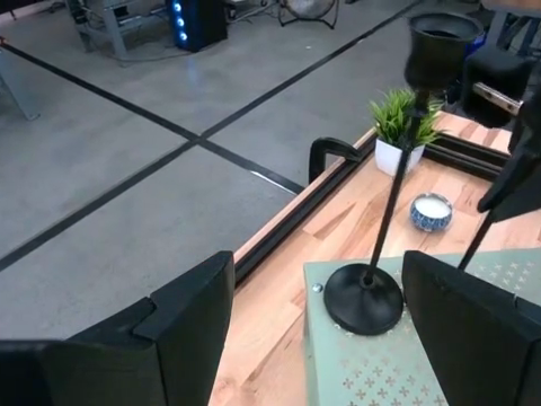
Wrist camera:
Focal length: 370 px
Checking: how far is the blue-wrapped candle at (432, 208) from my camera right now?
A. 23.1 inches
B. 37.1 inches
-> A
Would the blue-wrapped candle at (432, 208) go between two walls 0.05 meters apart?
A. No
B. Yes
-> A
